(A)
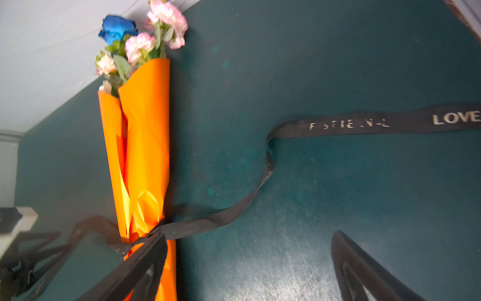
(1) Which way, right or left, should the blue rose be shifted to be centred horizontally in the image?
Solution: right
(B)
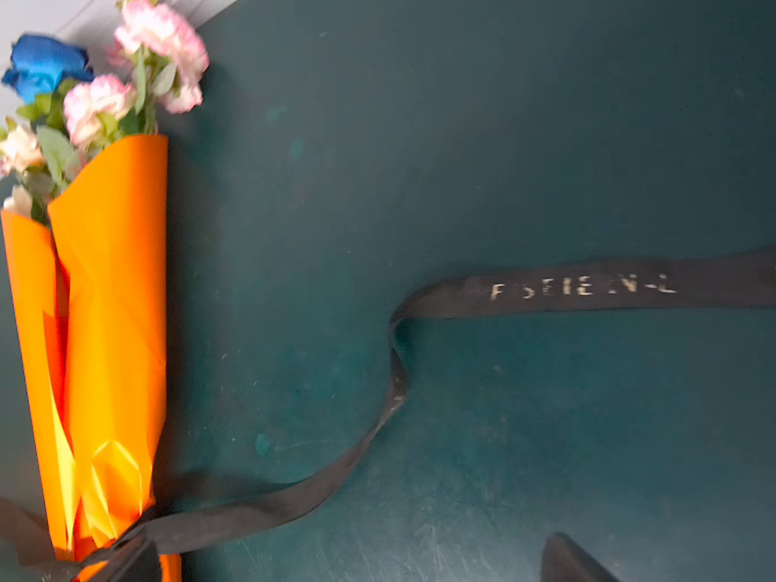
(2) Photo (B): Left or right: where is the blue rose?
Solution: left
